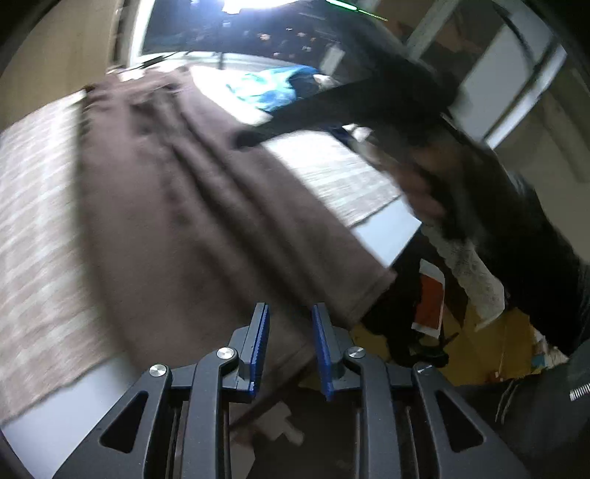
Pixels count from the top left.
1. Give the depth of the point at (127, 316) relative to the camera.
10.8 cm
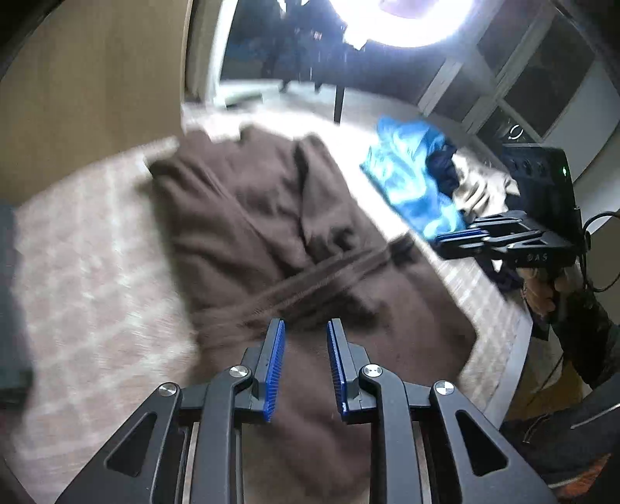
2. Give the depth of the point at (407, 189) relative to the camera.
35.5 cm
